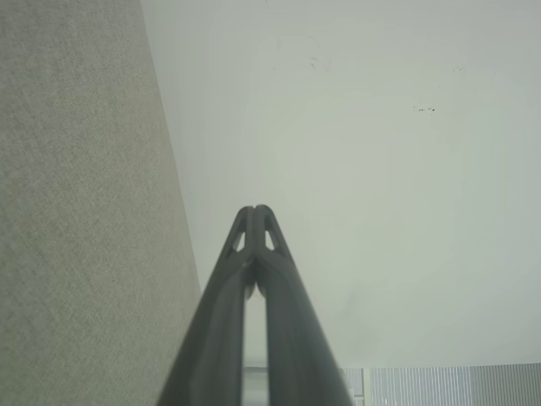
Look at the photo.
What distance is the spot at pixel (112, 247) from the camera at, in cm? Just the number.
23.0

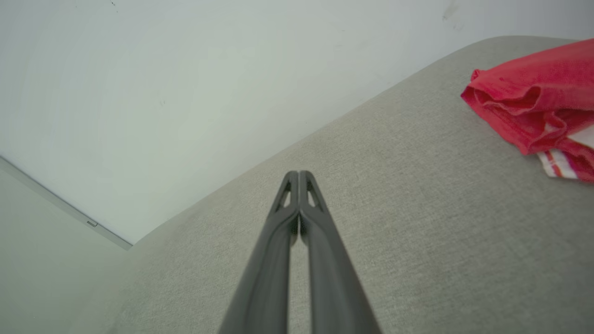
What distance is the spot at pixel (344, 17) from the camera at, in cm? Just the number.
53.8

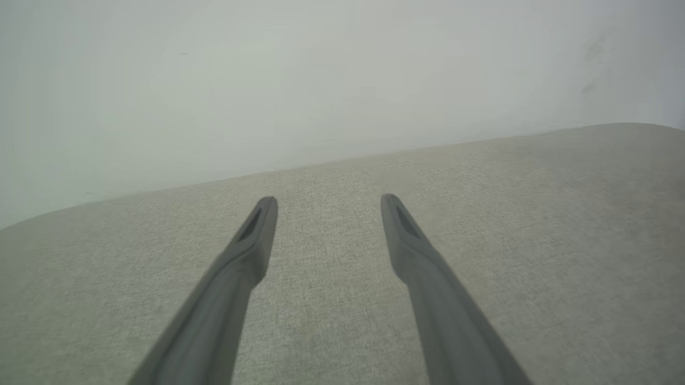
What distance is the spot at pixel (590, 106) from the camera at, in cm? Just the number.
61.5

